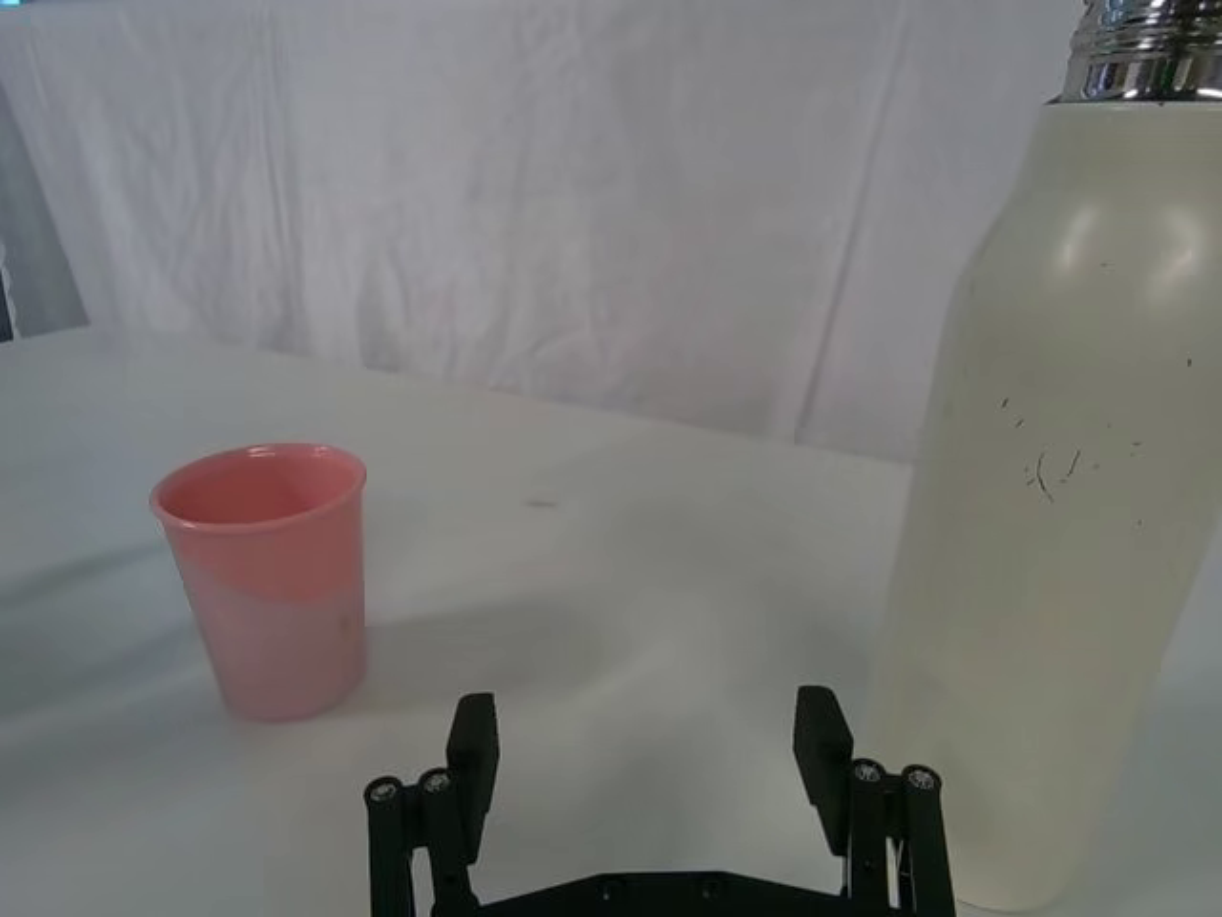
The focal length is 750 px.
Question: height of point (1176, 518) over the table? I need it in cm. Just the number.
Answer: 12.5

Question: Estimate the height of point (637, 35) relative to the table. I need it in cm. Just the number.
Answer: 26.2

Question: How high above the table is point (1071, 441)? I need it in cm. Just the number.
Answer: 14.0

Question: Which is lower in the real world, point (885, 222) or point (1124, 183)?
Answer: point (885, 222)

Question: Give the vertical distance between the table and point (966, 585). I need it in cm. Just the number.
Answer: 10.0

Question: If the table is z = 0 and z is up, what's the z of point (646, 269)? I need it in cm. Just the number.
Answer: 9.9

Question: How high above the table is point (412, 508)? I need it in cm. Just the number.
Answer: 0.0

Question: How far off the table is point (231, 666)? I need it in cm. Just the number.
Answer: 2.5

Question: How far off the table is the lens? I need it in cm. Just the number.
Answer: 19.5

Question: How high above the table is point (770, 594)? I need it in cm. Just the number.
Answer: 0.0

